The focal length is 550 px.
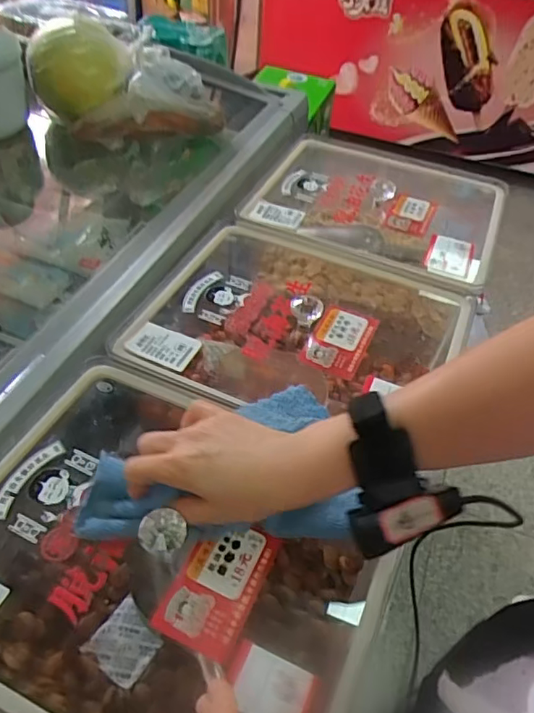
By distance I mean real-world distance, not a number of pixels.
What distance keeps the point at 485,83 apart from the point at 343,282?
88.46 inches

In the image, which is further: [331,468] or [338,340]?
[338,340]

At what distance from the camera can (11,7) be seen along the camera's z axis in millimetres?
1050

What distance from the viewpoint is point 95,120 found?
861mm

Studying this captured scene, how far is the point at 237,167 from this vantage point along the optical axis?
0.87 meters

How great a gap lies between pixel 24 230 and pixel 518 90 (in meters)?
2.33

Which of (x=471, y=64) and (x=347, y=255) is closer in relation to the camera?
(x=347, y=255)

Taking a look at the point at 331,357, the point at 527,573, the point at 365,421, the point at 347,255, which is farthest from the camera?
the point at 527,573

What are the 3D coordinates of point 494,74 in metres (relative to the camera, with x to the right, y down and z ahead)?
(0.992, -1.226, 2.413)

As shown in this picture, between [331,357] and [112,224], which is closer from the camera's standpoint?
[331,357]

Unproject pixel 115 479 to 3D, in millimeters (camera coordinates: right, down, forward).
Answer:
(-109, 88, 397)

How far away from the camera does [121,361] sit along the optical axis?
0.50 m

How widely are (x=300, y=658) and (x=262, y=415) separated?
19.1 centimetres

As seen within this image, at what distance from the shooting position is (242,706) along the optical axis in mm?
321

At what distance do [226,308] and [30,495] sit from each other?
0.25 meters

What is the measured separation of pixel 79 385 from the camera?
1.557 feet

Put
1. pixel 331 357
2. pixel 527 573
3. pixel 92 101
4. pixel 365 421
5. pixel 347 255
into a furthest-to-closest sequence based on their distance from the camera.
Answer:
1. pixel 527 573
2. pixel 92 101
3. pixel 347 255
4. pixel 331 357
5. pixel 365 421

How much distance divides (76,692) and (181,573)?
133mm

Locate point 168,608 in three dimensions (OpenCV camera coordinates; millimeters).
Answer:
(-63, 163, 358)

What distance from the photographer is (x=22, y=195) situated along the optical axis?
107.7cm

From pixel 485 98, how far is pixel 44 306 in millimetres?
2414

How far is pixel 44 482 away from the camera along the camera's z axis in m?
0.41

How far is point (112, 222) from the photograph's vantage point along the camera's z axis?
917 millimetres
